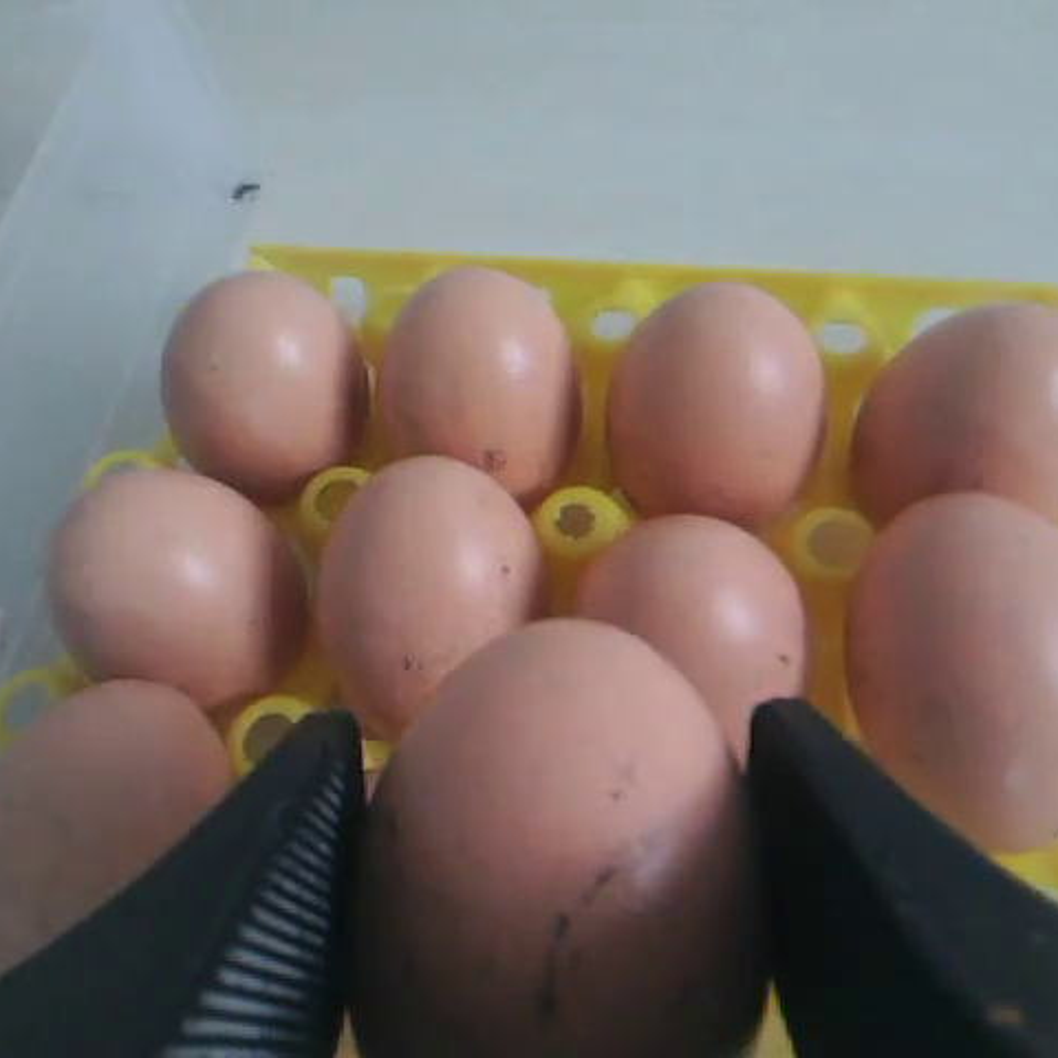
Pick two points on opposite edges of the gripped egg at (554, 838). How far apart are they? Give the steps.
Physical span ≈ 3.6 cm
Endpoints: (364, 838), (752, 838)
Span in pixels = 752 − 364 = 388 px
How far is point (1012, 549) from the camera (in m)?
0.17
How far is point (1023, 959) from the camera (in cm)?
7.0
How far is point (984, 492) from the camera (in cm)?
18.5
